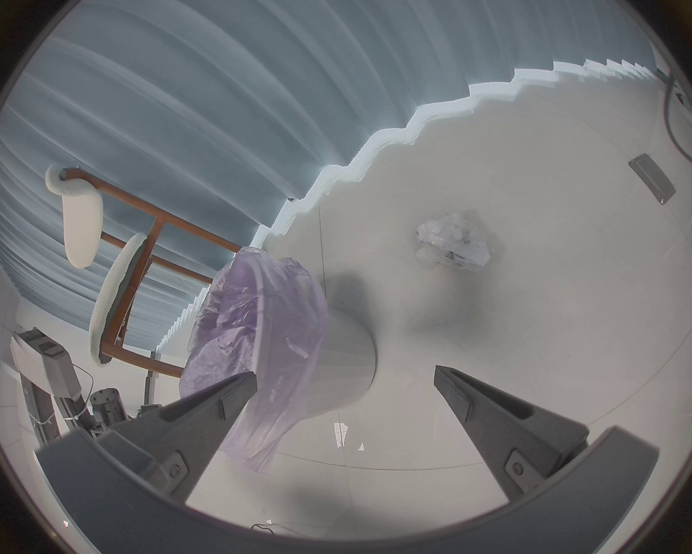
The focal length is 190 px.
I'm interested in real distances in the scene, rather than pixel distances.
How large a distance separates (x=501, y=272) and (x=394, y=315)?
7.59 inches

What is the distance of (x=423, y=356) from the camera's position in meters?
0.279

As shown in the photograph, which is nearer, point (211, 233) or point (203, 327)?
point (203, 327)

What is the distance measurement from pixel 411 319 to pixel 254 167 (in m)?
0.679

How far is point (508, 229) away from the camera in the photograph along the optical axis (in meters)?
0.263

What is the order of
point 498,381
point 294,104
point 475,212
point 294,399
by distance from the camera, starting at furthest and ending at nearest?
1. point 294,104
2. point 475,212
3. point 498,381
4. point 294,399

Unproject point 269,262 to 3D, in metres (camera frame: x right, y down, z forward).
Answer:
(-0.077, -0.014, 0.185)

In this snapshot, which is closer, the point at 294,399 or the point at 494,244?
the point at 294,399

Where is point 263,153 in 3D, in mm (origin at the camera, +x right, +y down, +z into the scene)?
(-247, -371, 498)

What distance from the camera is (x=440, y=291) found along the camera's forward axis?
0.993 ft

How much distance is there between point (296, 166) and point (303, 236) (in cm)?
24.2

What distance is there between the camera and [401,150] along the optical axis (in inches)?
19.75

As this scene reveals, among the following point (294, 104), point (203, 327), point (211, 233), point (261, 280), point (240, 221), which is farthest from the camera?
point (240, 221)

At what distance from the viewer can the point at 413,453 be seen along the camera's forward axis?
0.718 ft

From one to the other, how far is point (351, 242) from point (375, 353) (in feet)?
0.882

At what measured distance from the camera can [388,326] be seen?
335mm

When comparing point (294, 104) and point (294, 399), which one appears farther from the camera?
point (294, 104)

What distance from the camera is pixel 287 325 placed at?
15.6cm

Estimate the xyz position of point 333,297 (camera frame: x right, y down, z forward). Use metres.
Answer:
(-0.029, 0.046, 0.440)

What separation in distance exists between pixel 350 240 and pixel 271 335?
370mm

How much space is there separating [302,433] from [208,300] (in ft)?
1.085

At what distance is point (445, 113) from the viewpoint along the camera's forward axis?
1.497ft

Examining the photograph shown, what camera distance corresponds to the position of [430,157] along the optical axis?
0.428 meters
